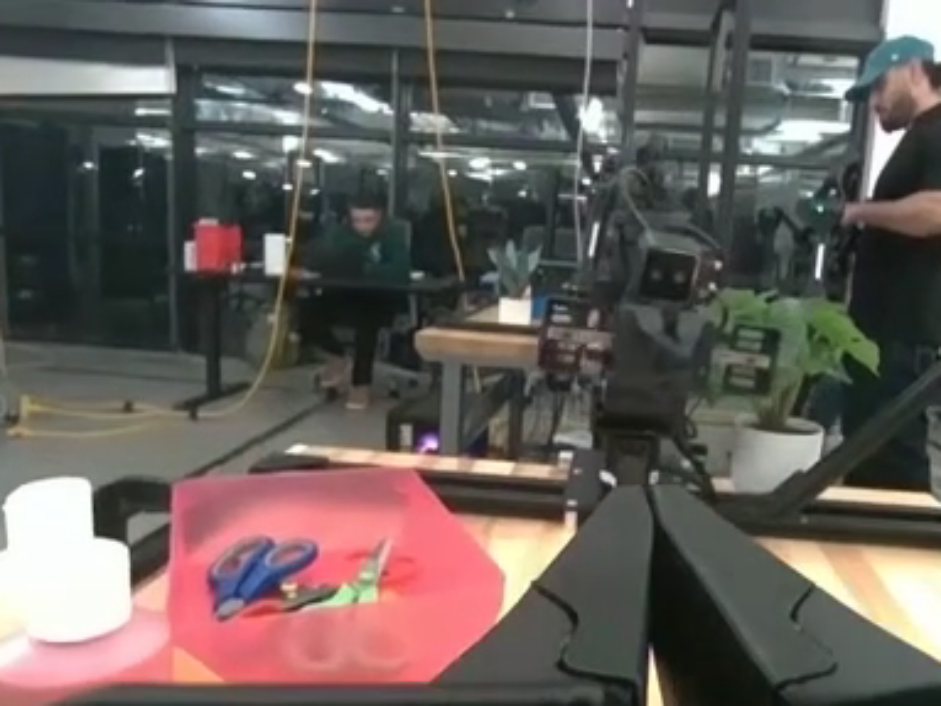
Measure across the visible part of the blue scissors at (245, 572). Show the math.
Physical size ≈ 7.7 cm
Edges: (211, 591), (307, 540)
Size in the image = sqrt((307 - 211)^2 + (591 - 540)^2) = 109 px
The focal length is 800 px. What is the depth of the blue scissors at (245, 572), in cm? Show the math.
Depth = focal length * physical size / size in the image = 800 * 7.7 / 109 = 56.5 cm
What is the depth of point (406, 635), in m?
0.449
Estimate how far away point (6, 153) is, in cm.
439.2
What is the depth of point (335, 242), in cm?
395.4
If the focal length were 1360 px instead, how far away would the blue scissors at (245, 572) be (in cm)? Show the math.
Depth = focal length * physical size / size in the image = 1360 * 7.7 / 109 = 96.1 cm
